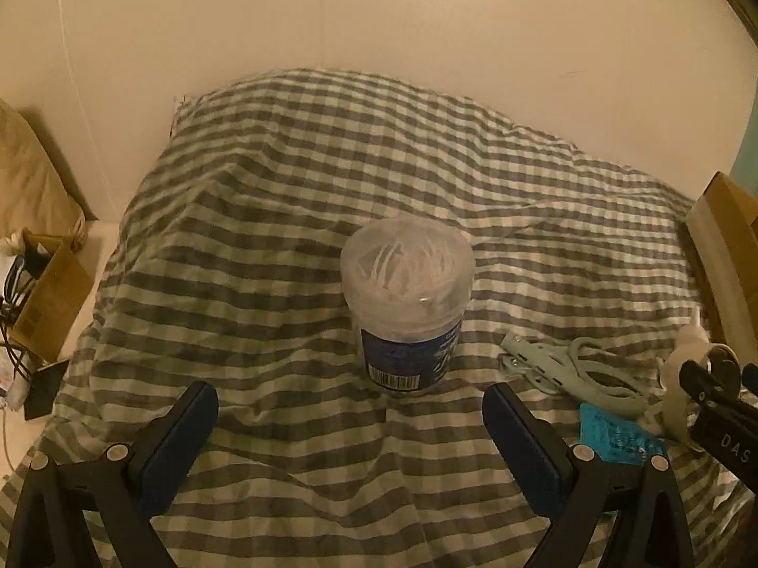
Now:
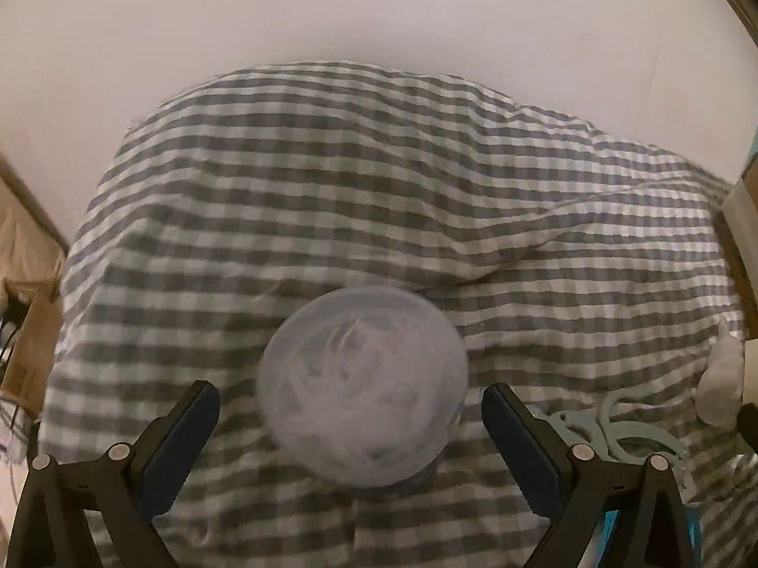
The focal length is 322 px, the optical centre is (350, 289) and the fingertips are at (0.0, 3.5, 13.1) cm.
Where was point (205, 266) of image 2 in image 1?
[278, 205]
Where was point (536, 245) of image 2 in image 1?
[520, 227]
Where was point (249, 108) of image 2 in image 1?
[313, 99]
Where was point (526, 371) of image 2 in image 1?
[510, 314]
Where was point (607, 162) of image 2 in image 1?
[583, 175]
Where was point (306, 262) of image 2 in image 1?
[355, 213]
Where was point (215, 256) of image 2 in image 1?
[285, 200]
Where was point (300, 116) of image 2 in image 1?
[352, 111]
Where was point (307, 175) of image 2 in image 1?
[355, 155]
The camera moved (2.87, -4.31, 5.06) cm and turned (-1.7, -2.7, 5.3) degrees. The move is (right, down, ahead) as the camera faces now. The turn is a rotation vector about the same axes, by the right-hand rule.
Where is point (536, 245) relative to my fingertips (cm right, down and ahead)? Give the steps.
Match in image 1: (520, 227)
Lens distortion: too large to triangulate
Estimated depth ≈ 17.6 cm
Right of the camera ≈ 11.7 cm
Down from the camera ≈ -2.8 cm
From the fingertips = (right, down, depth) - fingertips = (11.7, -2.8, 17.6) - (0.0, 3.5, 13.1) = (11.7, -6.3, 4.5) cm
Between the fingers? no
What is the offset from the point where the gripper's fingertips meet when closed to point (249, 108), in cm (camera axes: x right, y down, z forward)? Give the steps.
Match in image 1: (313, 99)
Lens distortion: too large to triangulate
Estimated depth ≈ 16.8 cm
Right of the camera ≈ -6.2 cm
Down from the camera ≈ -11.1 cm
From the fingertips = (right, down, depth) - fingertips = (-6.2, -11.1, 16.8) - (0.0, 3.5, 13.1) = (-6.2, -14.6, 3.7) cm
Between the fingers? no
